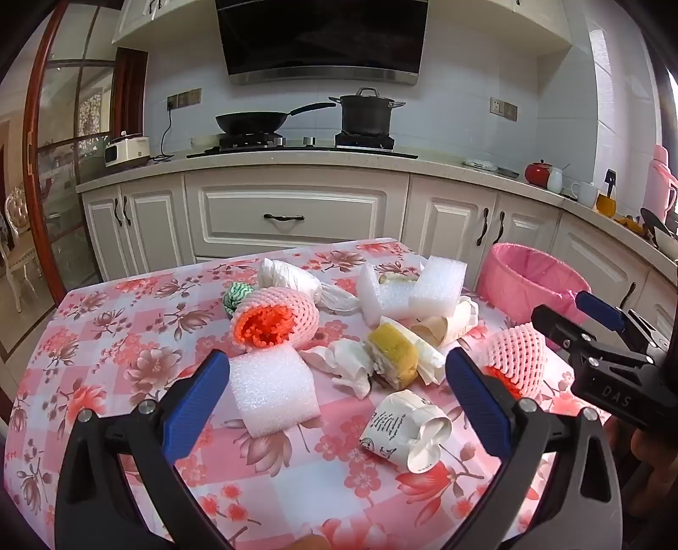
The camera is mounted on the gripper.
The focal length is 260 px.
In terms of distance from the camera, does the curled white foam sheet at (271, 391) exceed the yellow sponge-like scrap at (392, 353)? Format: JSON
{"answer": false}
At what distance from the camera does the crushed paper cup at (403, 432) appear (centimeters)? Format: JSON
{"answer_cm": 16}
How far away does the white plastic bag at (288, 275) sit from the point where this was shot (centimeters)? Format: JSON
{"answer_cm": 34}
